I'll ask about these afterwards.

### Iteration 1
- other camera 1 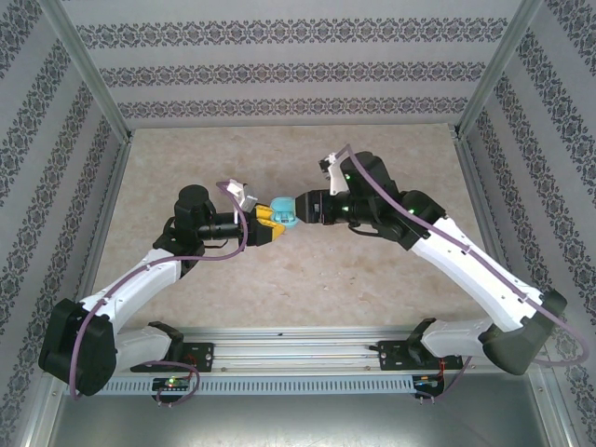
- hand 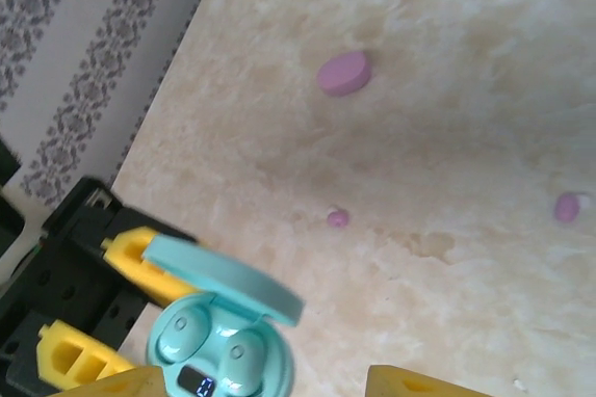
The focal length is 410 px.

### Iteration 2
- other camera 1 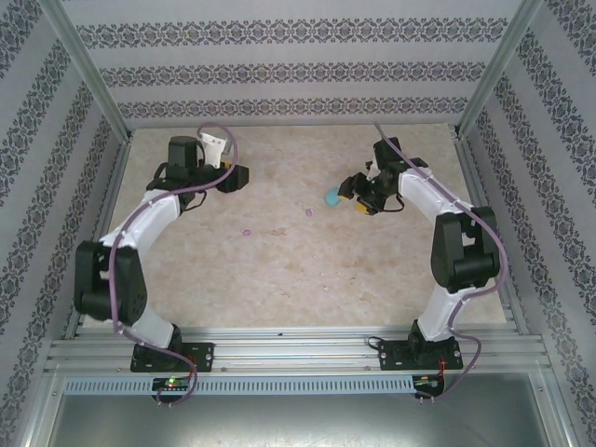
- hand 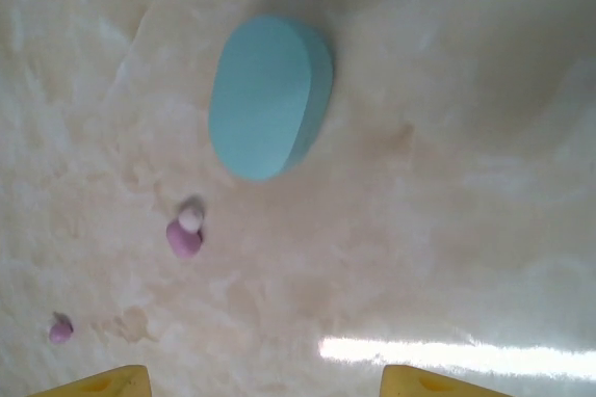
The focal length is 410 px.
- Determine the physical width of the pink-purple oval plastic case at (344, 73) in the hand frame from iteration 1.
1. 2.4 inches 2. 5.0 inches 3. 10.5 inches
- 1.
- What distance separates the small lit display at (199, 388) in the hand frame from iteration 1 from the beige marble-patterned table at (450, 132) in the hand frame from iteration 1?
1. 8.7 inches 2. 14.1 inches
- 2.
